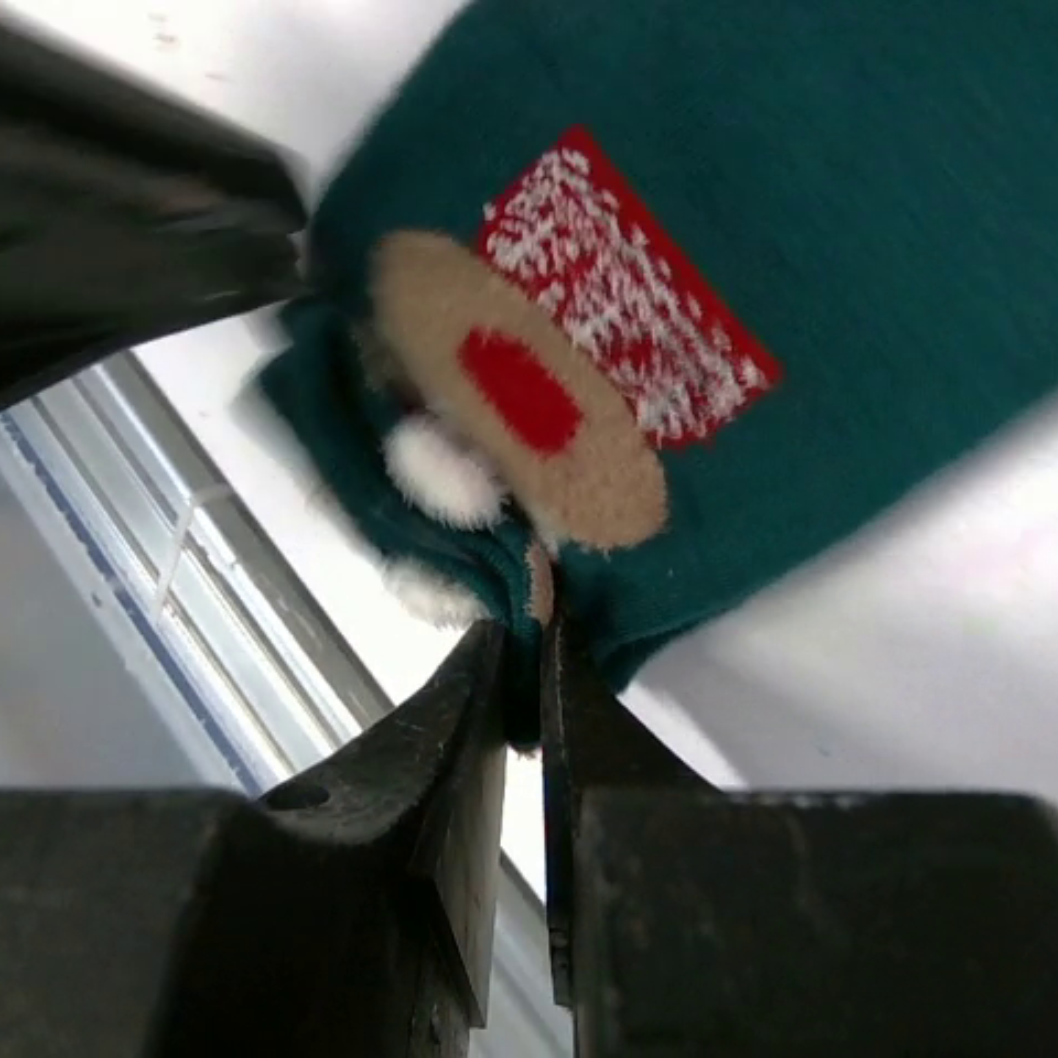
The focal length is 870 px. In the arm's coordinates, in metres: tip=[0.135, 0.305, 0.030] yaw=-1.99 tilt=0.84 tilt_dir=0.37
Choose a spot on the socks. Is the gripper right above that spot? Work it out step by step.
Socks: pixel (893, 243)
Spot straight below the gripper: (591, 598)
Offset right in the picture ≈ 0.053 m
Offset up in the picture ≈ 0.064 m
Picture right, in the arm's axes = (cos(yaw), sin(yaw)) = (cos(-1.99), sin(-1.99)) = (-0.407, -0.913)
Picture up, in the arm's axes = (-sin(yaw), cos(yaw)) = (0.913, -0.407)
Move = offset right · picture right + offset up · picture up = 0.053 · (-0.407, -0.913) + 0.064 · (0.913, -0.407) = (0.037, -0.074) m
Goal = tip + move = (0.135, 0.305) + (0.037, -0.074) = (0.172, 0.231) m
Distance to move = √(0.037² + (-0.074)²) = 0.083 m
Lined up (within 0.02 m)? 0.083 ≥ 0.02, so no
